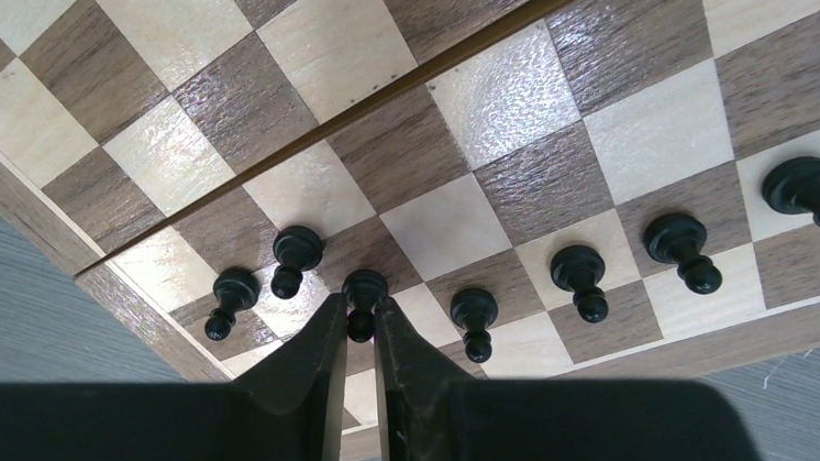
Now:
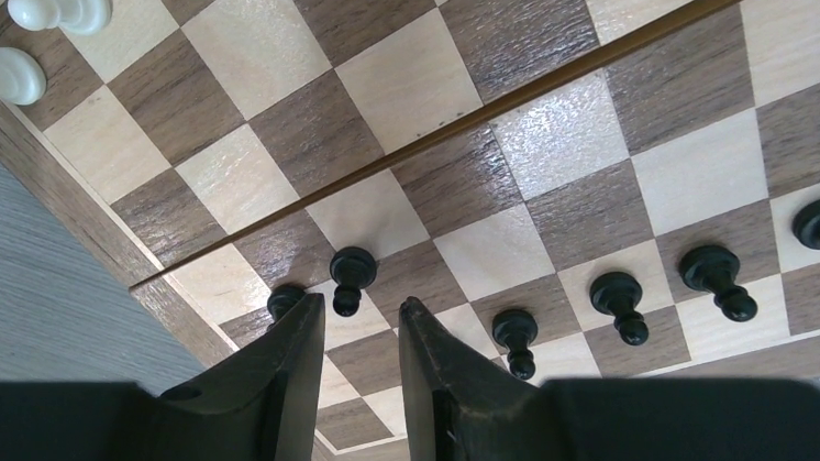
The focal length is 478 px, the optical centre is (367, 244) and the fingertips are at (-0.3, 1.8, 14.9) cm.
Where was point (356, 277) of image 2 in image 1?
[299, 258]
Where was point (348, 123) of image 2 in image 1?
[277, 91]
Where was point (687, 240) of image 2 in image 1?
[650, 208]
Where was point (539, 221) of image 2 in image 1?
[490, 192]
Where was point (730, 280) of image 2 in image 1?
[695, 249]
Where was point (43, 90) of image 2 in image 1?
out of view
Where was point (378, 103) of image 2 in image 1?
[306, 68]
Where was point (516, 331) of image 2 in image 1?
[473, 311]
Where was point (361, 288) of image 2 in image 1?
[304, 270]
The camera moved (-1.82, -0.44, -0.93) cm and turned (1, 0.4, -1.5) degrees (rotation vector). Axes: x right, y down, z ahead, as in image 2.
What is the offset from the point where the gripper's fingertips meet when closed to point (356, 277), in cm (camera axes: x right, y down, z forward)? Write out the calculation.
In image 1: (299, 258)
Lens distortion: small
Without the rotation = (299, 258) rotated by (-1, -0.4, 1.5) degrees = (295, 265)
Shift in x = 295 - 356 = -61 px
Pixels from centre = 295 - 367 = -72 px
Depth = (focal length · move right - pixels from centre · move ahead) / shift = (478 · (-1.82) - (-72) · (-0.93)) / (-61) = (-869.96 - 66.96) / (-61) = -936.92 / (-61) = 15.4 cm
Right of the camera = (x - centre x) · depth / focal length = (356 - 367) · 15.4 / 478 = -0.4 cm
Down from the camera = (y - centre y) · depth / focal length = (277 - 244) · 15.4 / 478 = 1.1 cm
Offset = (right, down, depth) - fingertips = (-0.4, 1.1, 15.4) - (-0.3, 1.8, 14.9) = (-0.1, -0.7, 0.5) cm
Would the fingertips close on that exact spot? maybe
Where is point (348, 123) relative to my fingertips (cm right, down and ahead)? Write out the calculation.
In image 1: (277, 91)
Lens distortion: small
Without the rotation = (277, 91) rotated by (-1, -0.4, 1.5) degrees = (278, 98)
Shift in x = 278 - 348 = -70 px
Pixels from centre = 278 - 367 = -89 px
Depth = (focal length · move right - pixels from centre · move ahead) / shift = (478 · (-1.82) - (-89) · (-0.93)) / (-70) = (-869.96 - 82.77) / (-70) = -952.73 / (-70) = 13.6 cm
Right of the camera = (x - centre x) · depth / focal length = (348 - 367) · 13.6 / 478 = -0.5 cm
Down from the camera = (y - centre y) · depth / focal length = (123 - 244) · 13.6 / 478 = -3.4 cm
Offset = (right, down, depth) - fingertips = (-0.5, -3.4, 13.6) - (-0.3, 1.8, 14.9) = (-0.2, -5.2, -1.3) cm
Would the fingertips close on that exact spot? no
